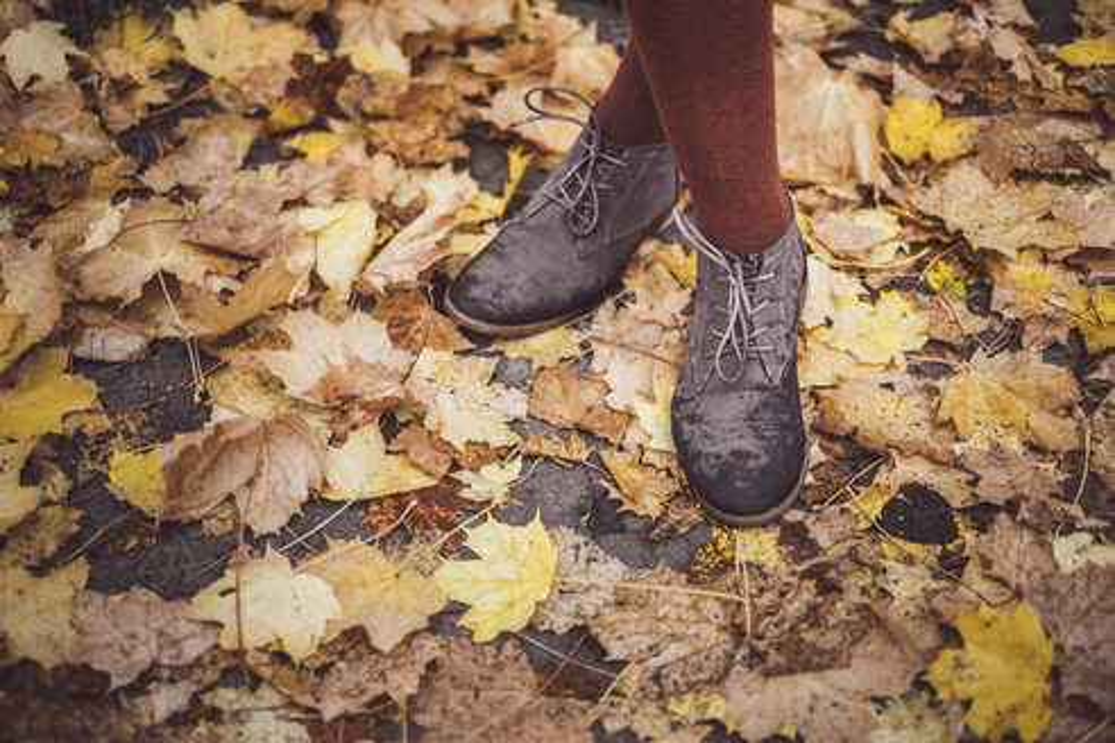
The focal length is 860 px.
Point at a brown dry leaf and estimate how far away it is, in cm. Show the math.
Position in the image: (1009, 211)
Edge pixels: (907, 191), (1111, 236)
Span in pixels = sqrt((1111 - 907)^2 + (236 - 191)^2) = 209 px
Physical span: about 18.6 cm
Depth = focal length * physical span / span in pixels = 860 * 18.6 / 209 = 76.5 cm
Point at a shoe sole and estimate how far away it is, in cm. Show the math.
Position in the image: (542, 322)
Edge pixels: (470, 329), (671, 218)
Span in pixels = sqrt((671 - 470)^2 + (329 - 218)^2) = 230 px
Physical span: about 19.2 cm
Depth = focal length * physical span / span in pixels = 860 * 19.2 / 230 = 71.8 cm
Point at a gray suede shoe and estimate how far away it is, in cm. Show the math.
Position in the image: (744, 381)
Edge pixels: (739, 524), (787, 191)
Span in pixels = sqrt((787 - 739)^2 + (524 - 191)^2) = 336 px
Physical span: about 24.8 cm
Depth = focal length * physical span / span in pixels = 860 * 24.8 / 336 = 63.5 cm
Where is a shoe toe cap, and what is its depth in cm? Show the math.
Position in the image: (742, 460)
Edge pixels: (676, 431), (798, 488)
Span in pixels = sqrt((798 - 676)^2 + (488 - 431)^2) = 135 px
Physical span: about 9.6 cm
Depth = focal length * physical span / span in pixels = 860 * 9.6 / 135 = 61.2 cm
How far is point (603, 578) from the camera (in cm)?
60.1
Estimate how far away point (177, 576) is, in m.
0.589
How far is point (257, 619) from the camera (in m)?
0.560
